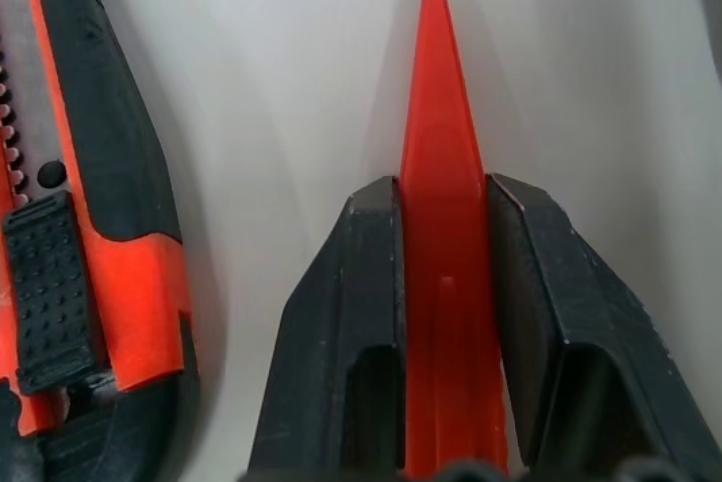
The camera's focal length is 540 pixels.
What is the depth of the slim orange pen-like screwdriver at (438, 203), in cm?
8.9
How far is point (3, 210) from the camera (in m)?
0.092
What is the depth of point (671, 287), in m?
0.095
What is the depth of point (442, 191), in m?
0.090
